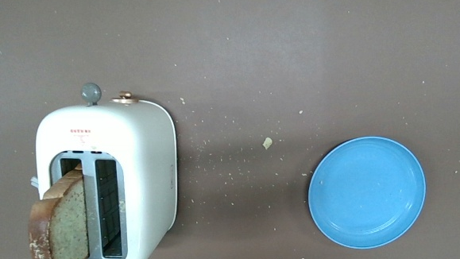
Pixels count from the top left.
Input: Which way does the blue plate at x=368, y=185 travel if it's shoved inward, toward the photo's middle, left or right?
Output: Left.
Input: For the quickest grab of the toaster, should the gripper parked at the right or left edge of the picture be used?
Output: Left.
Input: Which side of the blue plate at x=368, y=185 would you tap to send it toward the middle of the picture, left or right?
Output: Right.
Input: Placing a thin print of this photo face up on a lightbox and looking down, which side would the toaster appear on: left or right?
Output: Left.
